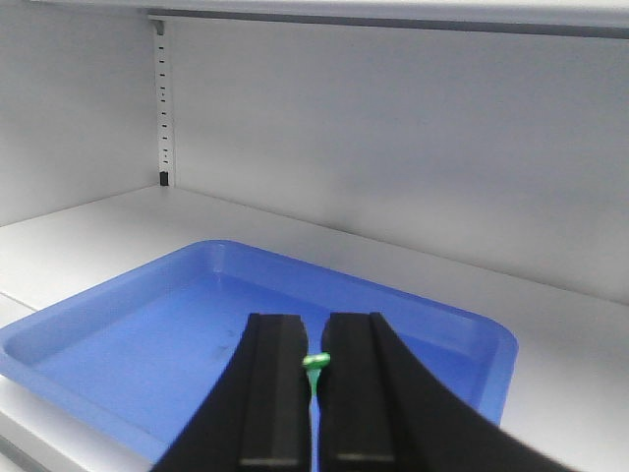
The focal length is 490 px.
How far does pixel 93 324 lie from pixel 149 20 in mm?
499

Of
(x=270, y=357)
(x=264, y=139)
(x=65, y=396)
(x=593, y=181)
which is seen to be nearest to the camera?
(x=270, y=357)

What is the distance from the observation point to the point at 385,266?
569 millimetres

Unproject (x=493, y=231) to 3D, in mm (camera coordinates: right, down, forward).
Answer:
(215, 13, 579)

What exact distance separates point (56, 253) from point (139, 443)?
35.8 centimetres

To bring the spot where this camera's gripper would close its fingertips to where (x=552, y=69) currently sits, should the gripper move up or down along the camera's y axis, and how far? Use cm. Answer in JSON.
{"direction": "up", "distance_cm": 18.6}

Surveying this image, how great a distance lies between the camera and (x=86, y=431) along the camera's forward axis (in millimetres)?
309

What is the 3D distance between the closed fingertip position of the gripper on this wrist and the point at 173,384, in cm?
26.3

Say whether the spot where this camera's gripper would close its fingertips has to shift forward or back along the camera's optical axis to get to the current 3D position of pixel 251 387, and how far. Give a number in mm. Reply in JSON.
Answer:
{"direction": "back", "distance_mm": 36}

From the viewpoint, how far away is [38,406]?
327 mm

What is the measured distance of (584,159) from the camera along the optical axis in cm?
51.3

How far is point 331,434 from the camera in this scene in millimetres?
72

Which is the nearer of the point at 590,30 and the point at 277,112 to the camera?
the point at 590,30

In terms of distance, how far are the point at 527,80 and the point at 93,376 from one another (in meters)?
0.493

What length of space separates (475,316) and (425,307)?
42 mm

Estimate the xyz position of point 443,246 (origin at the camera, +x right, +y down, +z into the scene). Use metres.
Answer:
(0.165, 0.033, 0.615)

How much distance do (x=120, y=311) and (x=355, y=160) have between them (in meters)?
0.352

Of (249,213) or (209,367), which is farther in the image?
(249,213)

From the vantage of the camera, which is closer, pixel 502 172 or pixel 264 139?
pixel 502 172

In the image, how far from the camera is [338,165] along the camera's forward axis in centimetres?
65.8

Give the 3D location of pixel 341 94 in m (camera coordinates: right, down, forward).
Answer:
(0.036, -0.162, 0.627)

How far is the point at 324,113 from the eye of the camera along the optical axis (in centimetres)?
64.6

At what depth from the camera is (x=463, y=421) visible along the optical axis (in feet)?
0.254

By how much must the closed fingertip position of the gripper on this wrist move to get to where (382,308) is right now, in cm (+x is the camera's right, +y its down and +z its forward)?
(6.3, 5.0, 32.1)

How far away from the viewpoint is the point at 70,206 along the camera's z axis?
682 millimetres

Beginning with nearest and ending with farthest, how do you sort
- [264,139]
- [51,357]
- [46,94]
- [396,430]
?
1. [396,430]
2. [51,357]
3. [46,94]
4. [264,139]

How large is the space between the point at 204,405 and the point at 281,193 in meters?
0.641
